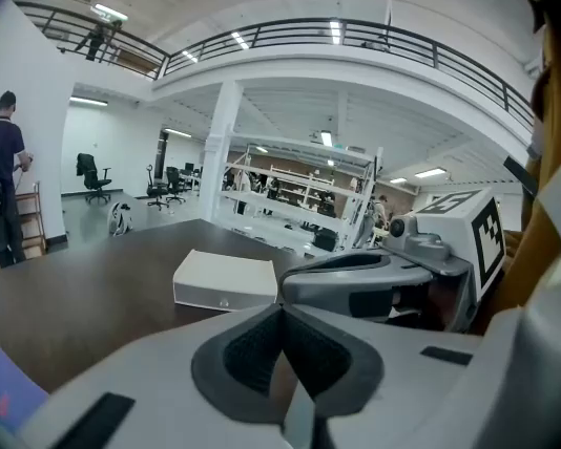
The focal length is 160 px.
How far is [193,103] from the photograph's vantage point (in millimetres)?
3257

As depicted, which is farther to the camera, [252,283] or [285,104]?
[285,104]

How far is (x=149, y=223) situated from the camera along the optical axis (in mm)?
2537

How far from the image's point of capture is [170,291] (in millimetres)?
355

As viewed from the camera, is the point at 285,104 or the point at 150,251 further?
the point at 285,104

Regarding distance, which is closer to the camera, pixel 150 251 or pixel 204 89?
pixel 150 251

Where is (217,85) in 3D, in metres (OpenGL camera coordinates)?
(-1.004, 2.283, -1.994)

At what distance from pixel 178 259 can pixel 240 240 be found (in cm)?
33.3

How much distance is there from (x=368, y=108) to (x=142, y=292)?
3309 mm

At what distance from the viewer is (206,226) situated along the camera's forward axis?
86.6cm

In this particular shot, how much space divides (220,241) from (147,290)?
408mm

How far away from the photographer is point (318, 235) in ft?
6.825

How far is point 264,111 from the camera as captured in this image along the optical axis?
3.424m

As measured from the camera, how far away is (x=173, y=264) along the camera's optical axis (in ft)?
1.510

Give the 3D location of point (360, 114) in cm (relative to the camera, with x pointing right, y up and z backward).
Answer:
(146.6, 200.5, -238.5)

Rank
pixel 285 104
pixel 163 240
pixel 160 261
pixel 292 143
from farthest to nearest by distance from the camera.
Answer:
pixel 285 104 → pixel 292 143 → pixel 163 240 → pixel 160 261

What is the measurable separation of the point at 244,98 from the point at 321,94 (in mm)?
1625

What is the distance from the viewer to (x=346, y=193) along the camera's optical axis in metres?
1.711

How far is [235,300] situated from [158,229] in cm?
59.5

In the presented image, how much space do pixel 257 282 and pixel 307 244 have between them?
1.903m

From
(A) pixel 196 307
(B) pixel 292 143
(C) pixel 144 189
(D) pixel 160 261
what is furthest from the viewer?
(C) pixel 144 189

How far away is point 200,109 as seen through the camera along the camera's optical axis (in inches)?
146.30

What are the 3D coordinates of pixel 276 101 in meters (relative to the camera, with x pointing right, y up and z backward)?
(-0.065, 2.532, -2.774)
